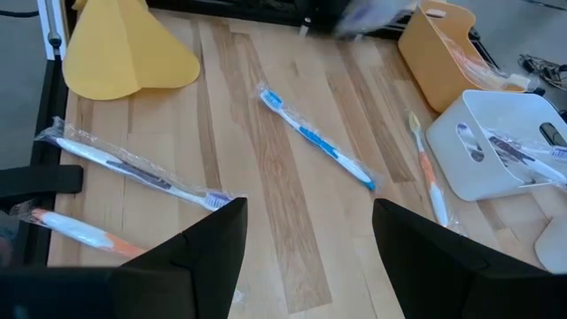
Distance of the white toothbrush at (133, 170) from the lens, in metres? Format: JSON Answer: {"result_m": 0.270}
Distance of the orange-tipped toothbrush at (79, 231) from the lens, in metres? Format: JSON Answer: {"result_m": 0.231}
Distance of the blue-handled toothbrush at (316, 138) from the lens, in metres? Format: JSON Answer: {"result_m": 0.360}
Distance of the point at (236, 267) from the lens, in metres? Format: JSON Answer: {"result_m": 0.090}
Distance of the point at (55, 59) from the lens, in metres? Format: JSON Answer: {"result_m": 0.305}
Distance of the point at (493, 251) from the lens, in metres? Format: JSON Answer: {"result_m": 0.067}
